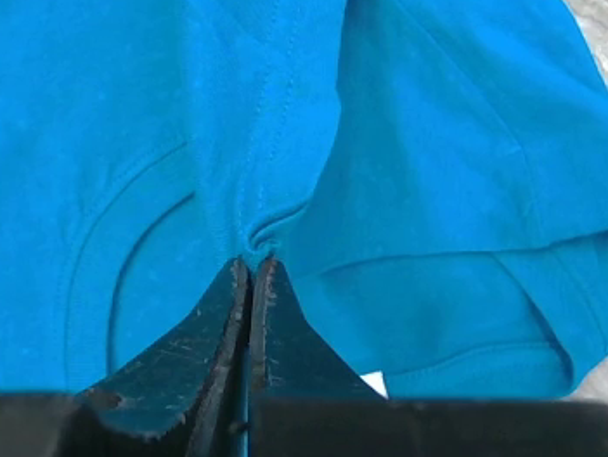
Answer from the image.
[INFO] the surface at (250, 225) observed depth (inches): 7.1
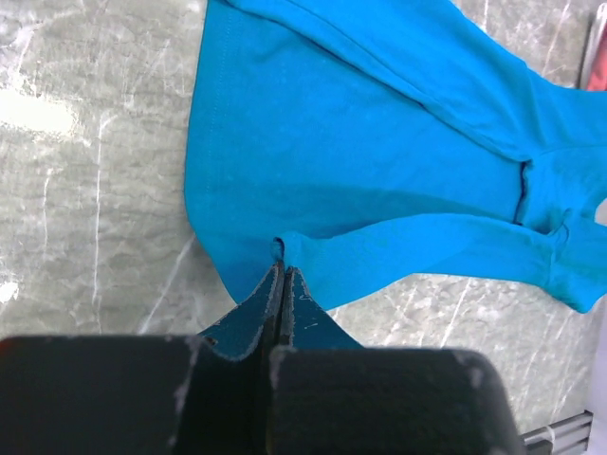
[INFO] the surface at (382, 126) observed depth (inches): 11.7
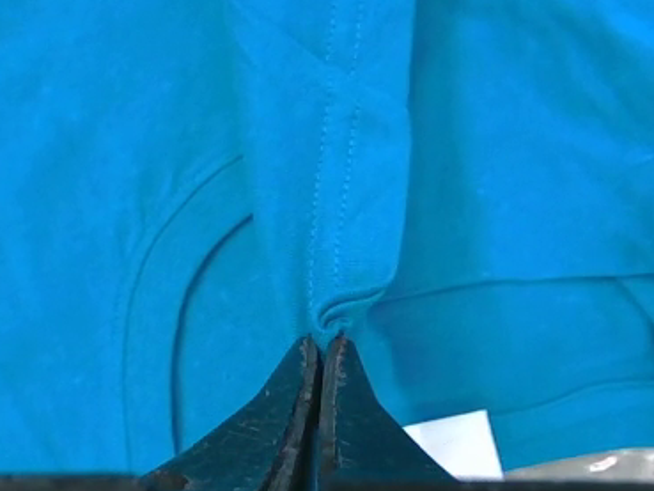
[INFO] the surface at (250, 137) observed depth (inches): 7.9
